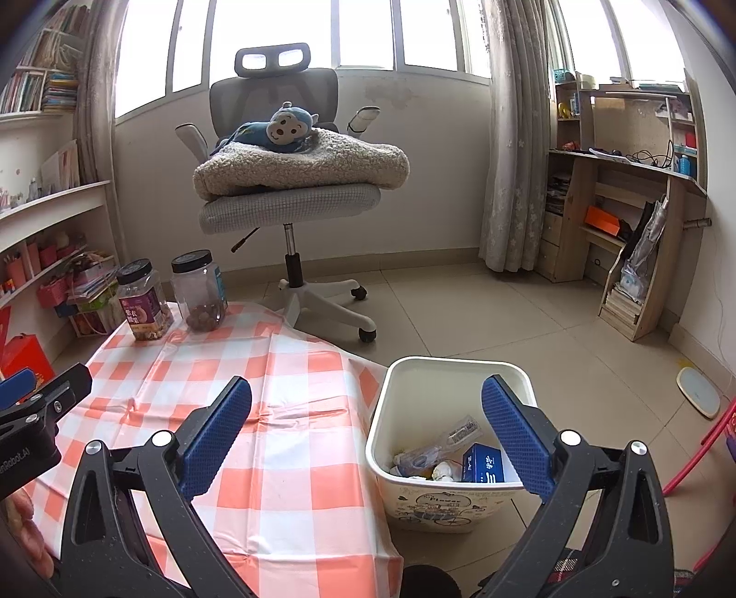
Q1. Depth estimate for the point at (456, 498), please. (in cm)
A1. 27.5

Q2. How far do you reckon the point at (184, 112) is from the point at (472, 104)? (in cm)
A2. 151.5

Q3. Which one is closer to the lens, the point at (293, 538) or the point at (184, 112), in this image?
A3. point at (293, 538)

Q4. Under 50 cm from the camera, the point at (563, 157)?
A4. Nope

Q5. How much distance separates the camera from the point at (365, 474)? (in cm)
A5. 28.1

